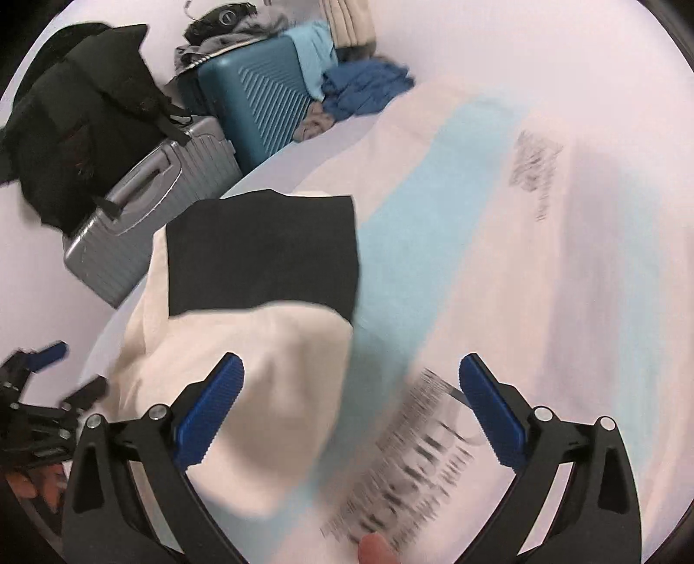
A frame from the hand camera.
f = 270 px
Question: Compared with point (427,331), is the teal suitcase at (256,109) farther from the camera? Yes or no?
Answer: yes

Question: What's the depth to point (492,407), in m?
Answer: 0.076 m

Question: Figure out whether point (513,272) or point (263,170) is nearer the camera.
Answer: point (513,272)

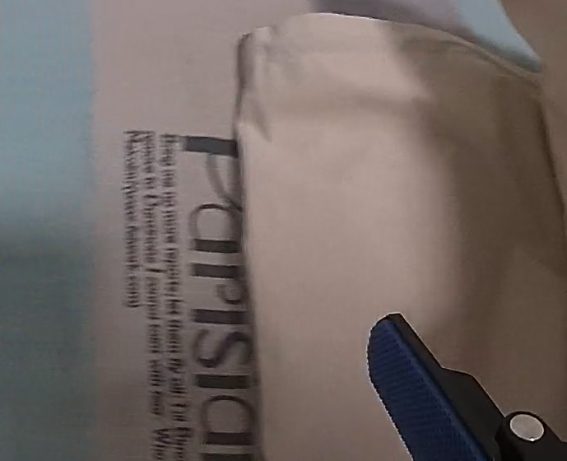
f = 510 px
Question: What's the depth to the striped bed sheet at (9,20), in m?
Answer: 0.231 m

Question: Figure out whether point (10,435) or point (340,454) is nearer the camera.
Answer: point (10,435)

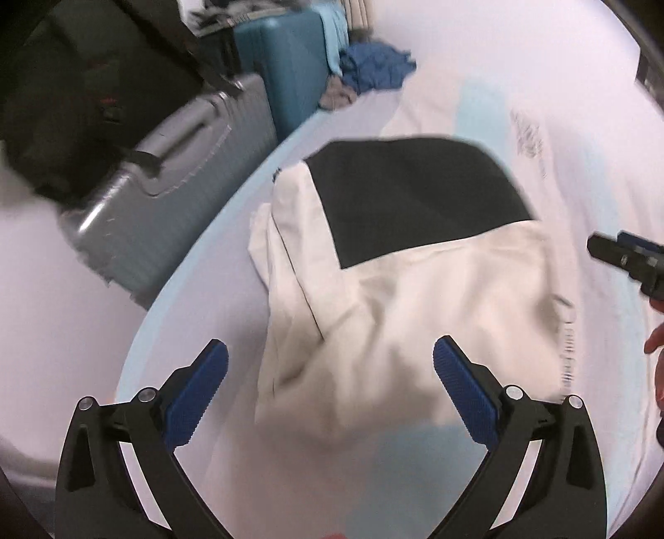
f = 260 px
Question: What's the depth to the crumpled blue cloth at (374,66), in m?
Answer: 0.583 m

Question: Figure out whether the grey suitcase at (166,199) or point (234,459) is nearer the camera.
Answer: point (234,459)

